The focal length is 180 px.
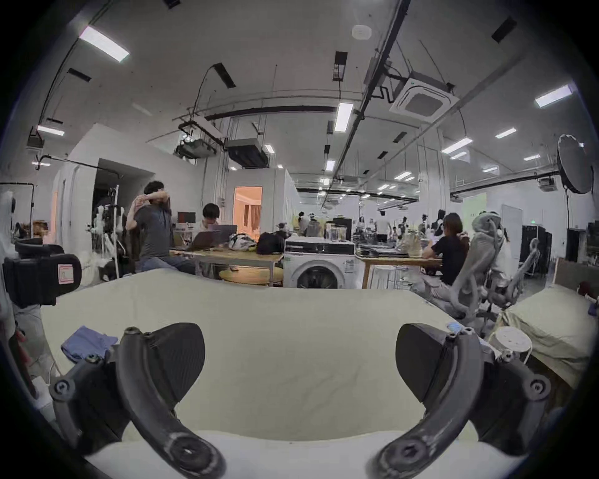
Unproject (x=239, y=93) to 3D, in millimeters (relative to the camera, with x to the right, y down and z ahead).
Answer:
(-1907, -4648, 4147)

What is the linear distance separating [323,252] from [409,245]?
80.4cm

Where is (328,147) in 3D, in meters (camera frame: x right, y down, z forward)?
(1.480, -4.597, 8.026)

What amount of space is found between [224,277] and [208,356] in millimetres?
1339

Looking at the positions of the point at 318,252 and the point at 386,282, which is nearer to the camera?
the point at 318,252

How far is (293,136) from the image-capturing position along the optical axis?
7077 millimetres

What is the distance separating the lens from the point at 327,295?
3.381 ft

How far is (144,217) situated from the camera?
4.272 feet

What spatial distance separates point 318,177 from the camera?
27.714 ft

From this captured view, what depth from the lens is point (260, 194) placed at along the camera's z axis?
247.41 inches

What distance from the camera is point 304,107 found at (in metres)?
3.26

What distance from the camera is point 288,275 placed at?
145.4 cm

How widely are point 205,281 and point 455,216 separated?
2064 mm

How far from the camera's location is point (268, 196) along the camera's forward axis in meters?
6.25

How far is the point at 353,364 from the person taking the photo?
42.8cm

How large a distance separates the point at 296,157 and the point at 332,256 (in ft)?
26.11

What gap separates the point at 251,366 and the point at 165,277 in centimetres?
102.8

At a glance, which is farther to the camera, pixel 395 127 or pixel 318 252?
pixel 395 127

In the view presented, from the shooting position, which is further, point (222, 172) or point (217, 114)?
point (222, 172)

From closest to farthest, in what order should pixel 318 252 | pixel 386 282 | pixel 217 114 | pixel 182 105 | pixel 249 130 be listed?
pixel 318 252 → pixel 386 282 → pixel 217 114 → pixel 182 105 → pixel 249 130

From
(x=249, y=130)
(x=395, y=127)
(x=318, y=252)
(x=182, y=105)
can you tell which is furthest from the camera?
(x=249, y=130)

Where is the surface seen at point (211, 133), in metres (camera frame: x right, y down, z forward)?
(-2.339, -2.823, 3.801)

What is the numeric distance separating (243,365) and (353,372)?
310 mm
